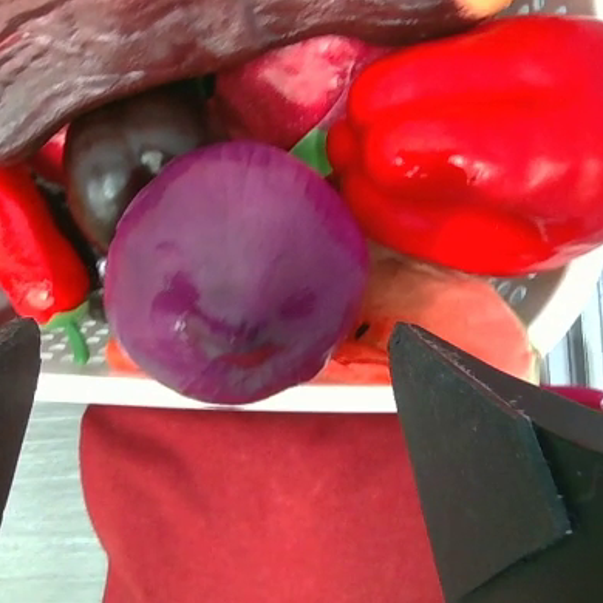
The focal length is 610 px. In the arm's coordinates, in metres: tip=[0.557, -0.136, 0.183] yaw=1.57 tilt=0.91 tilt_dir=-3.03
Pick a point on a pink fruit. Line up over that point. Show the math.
Pink fruit: at (289, 91)
Going straight down, the gripper lands at: (212, 337)
Error right in the picture ≈ 0.017 m
Error up in the picture ≈ 0.081 m
Picture right, in the arm's axes = (cos(yaw), sin(yaw)) = (cos(1.57), sin(1.57)) = (0.001, 1.000)
Picture up, in the arm's axes = (-sin(yaw), cos(yaw)) = (-1.000, 0.001)
Move = error right · picture right + error up · picture up = 0.017 · (0.001, 1.000) + 0.081 · (-1.000, 0.001) = (-0.081, 0.017) m
Target = tip + move = (0.557, -0.136) + (-0.081, 0.017) = (0.476, -0.119) m
Distance to move = √((-0.081)² + 0.017²) = 0.083 m
Lined up before the move (within 0.02 m)? 0.083 ≥ 0.02, so no
